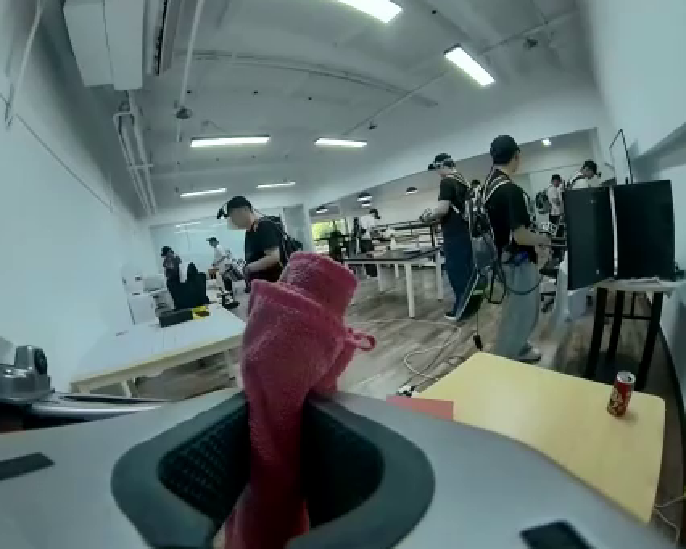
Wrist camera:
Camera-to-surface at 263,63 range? The camera depth at the surface at 263,63 is 6.9ft.
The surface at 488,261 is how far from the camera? Relative to the camera, the surface at 488,261 sits at a depth of 5.1ft.
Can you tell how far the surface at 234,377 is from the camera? Seen from the camera, the surface at 234,377 lies at a depth of 6.8ft.
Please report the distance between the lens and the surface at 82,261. Along the camera's viewing axis, the surface at 82,261 is 3.9ft out.
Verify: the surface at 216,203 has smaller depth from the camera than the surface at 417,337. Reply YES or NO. NO
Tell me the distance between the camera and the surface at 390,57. The camera is separated from the surface at 390,57 by 8.6ft.
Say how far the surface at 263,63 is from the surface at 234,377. The 3D distance between the surface at 263,63 and the surface at 234,377 comes to 11.2ft.
